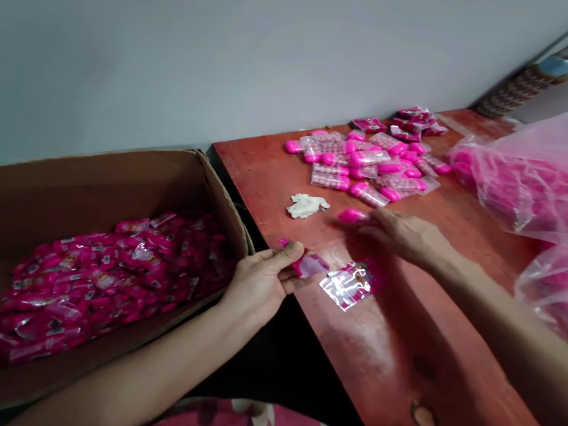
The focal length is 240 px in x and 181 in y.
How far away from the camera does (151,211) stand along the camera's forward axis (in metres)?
0.649

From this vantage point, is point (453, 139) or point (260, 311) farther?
point (453, 139)

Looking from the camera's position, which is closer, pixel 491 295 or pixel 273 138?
pixel 491 295

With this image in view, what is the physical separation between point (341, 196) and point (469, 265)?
0.695 ft

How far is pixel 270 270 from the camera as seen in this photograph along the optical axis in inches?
10.59

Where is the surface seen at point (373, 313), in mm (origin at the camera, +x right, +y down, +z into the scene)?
(114, 168, 337)

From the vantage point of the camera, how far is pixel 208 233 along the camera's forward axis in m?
0.644

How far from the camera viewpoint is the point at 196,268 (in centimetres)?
65.5

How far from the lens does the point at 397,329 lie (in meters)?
0.331

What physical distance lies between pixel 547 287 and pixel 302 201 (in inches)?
15.36

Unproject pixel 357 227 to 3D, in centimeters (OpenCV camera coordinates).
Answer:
(11.4, 2.8, 38.8)

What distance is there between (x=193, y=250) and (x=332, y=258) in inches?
15.24

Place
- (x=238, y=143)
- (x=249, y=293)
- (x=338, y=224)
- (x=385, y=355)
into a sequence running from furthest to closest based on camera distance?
(x=238, y=143), (x=338, y=224), (x=385, y=355), (x=249, y=293)

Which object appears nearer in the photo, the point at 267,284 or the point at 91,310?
the point at 267,284

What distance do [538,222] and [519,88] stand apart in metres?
0.532

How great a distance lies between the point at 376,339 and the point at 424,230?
0.186 meters

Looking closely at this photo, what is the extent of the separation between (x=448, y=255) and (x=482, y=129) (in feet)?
2.052

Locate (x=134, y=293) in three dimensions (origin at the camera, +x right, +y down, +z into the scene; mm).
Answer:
(-370, 258, 600)

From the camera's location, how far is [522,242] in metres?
0.456

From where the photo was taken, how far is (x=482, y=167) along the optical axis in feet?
1.453

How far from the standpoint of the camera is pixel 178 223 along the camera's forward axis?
64.6 cm

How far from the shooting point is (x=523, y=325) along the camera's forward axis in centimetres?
24.7

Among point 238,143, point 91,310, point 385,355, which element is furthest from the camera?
point 91,310
